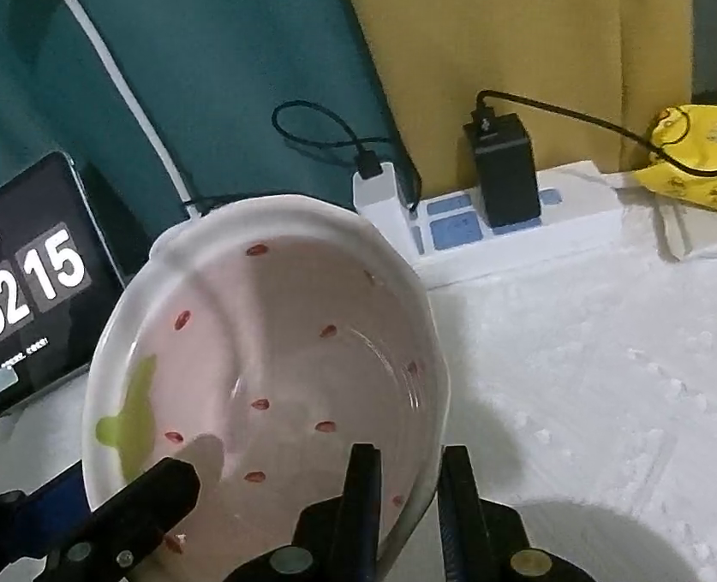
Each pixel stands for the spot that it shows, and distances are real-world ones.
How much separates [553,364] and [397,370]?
0.17m

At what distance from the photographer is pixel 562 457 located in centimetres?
25.2

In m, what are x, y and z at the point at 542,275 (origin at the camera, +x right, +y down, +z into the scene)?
(0.124, -0.012, 0.343)

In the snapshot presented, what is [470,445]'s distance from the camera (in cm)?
27.7

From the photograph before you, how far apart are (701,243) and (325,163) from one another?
28.5 cm

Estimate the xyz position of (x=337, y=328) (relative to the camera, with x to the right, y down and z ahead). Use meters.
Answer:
(-0.007, 0.012, 0.173)

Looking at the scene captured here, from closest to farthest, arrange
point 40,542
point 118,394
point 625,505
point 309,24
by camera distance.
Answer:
1. point 40,542
2. point 118,394
3. point 625,505
4. point 309,24

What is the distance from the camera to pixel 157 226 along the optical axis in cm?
43.8

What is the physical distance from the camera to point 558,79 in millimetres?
322

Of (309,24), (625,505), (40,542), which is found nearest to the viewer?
(40,542)

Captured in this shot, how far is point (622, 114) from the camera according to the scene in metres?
0.34

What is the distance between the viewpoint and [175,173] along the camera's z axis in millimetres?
360

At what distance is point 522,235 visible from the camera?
344mm

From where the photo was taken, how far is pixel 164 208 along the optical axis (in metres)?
0.42

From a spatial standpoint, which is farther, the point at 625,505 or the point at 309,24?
the point at 309,24

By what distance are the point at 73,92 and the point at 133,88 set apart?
0.219 ft

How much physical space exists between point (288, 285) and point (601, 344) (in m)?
0.21

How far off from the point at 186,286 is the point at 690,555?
0.25m

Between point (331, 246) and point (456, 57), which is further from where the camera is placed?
point (456, 57)

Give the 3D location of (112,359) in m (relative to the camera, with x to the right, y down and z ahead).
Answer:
(-0.082, 0.022, 0.161)

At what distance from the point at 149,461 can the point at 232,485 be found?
1.20 inches

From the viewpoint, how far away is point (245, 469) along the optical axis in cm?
17.4
